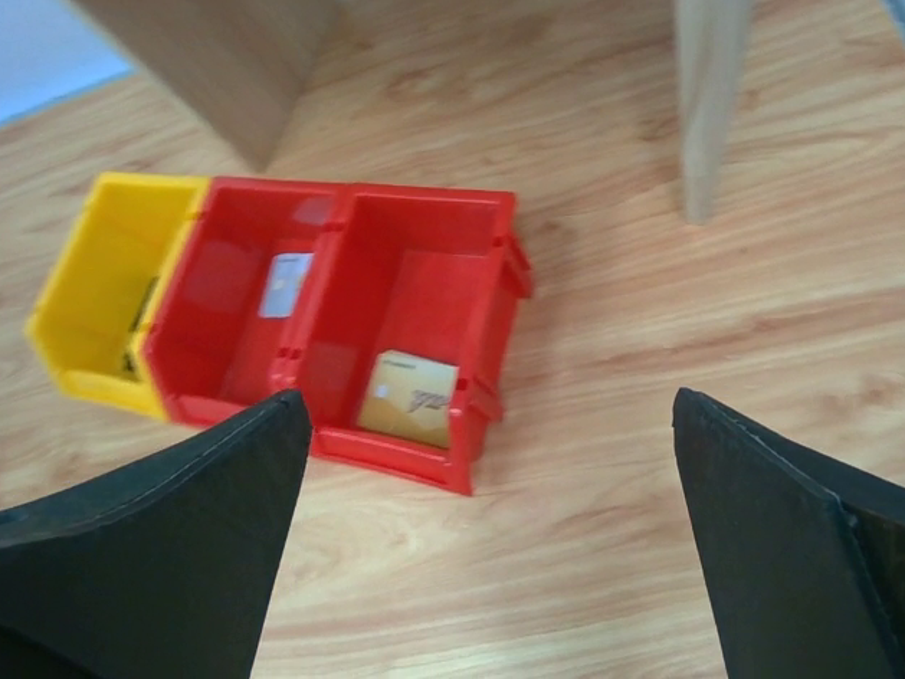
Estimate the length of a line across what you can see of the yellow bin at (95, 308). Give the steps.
Real size ≈ 18.0 cm
Opposite edges: (91, 400), (132, 174)
Apparent size = sqrt((132 - 91)^2 + (400 - 174)^2) = 230 px
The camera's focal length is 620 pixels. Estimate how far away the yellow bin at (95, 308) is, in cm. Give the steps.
Depth = focal length * real size / apparent size = 620 * 18.0 / 230 = 48.5 cm
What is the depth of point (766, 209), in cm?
40.7
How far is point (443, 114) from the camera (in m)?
0.52
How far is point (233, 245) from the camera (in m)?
0.47
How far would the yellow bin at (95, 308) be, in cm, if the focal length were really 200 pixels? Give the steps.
Depth = focal length * real size / apparent size = 200 * 18.0 / 230 = 15.7 cm
